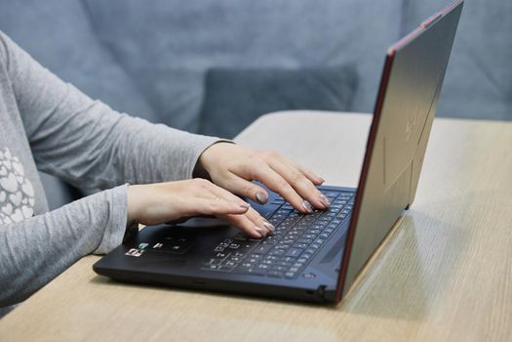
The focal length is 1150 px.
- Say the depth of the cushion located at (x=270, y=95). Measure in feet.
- In camera coordinates, the cushion located at (x=270, y=95) has a depth of 10.0 feet.
